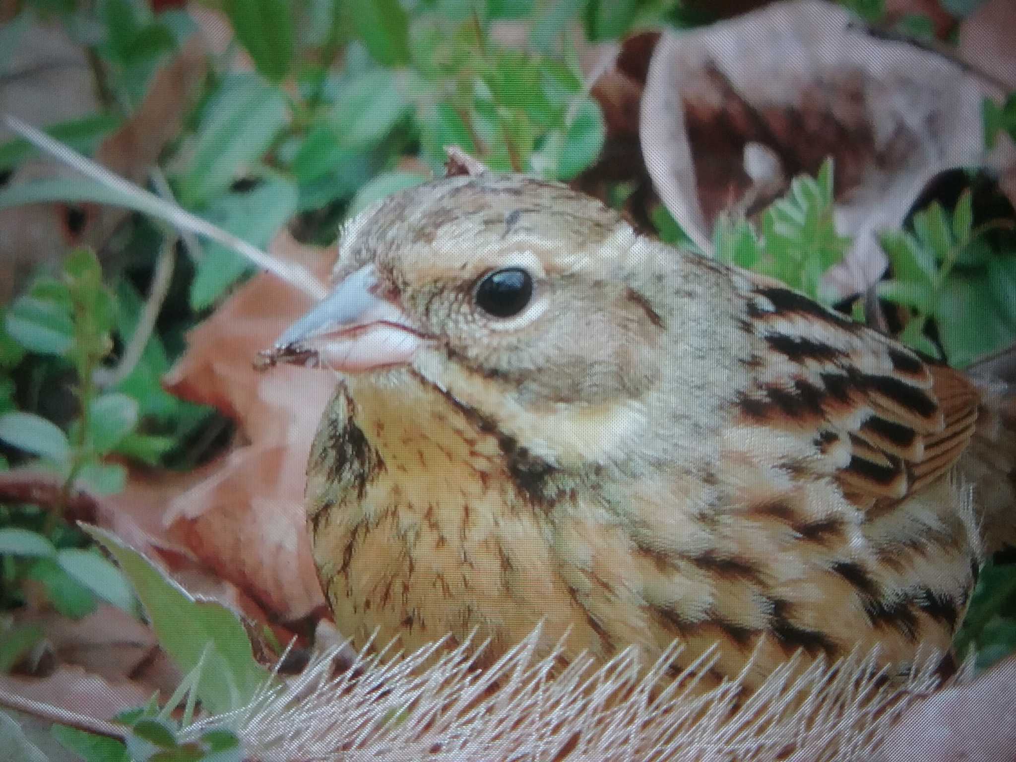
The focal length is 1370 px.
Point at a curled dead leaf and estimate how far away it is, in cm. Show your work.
Pixel: (264, 452)
Edges: (255, 599), (280, 236)
Span in pixels = √((280 - 255)² + (599 - 236)²) = 364 px
Physical span ≈ 2.9 cm
Depth = focal length · physical span / span in pixels = 1370 · 2.9 / 364 = 10.9 cm
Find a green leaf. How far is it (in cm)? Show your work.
Pixel: (193, 632)
Edges: (92, 526), (252, 695)
Span in pixels = √((252 - 92)² + (695 - 526)²) = 233 px
Physical span ≈ 1.8 cm
Depth = focal length · physical span / span in pixels = 1370 · 1.8 / 233 = 10.6 cm
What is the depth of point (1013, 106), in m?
0.106
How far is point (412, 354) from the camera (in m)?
0.098
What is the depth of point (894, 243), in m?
0.107
